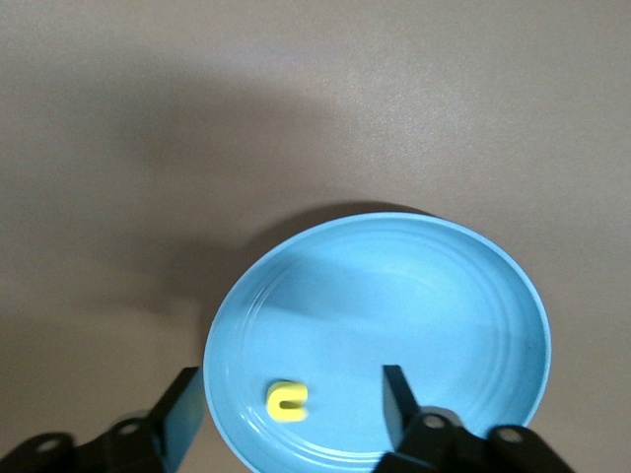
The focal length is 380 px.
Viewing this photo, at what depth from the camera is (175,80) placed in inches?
7.33

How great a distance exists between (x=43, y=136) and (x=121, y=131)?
0.130 ft

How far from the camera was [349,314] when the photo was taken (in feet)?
0.735

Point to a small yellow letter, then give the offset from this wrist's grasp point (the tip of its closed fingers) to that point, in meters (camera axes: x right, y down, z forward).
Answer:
[286, 399], offset (-0.008, 0.040, 0.070)

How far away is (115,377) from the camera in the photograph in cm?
23.7

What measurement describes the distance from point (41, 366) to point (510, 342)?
28.5cm

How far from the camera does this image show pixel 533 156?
0.668ft

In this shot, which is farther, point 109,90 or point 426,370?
point 426,370

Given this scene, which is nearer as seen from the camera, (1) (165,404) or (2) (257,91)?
(1) (165,404)

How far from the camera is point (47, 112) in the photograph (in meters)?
0.188

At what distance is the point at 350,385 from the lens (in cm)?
23.9

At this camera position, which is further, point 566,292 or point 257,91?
point 566,292

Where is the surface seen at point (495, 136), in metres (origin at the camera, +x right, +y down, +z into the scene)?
(0.094, -0.054, 0.200)

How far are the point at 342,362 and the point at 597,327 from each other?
0.162m

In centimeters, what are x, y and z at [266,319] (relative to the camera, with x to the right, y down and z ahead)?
(-3.0, 4.7, 22.2)

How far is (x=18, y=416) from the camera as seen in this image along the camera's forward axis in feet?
0.796

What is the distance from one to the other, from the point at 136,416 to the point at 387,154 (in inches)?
6.29

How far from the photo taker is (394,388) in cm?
13.1
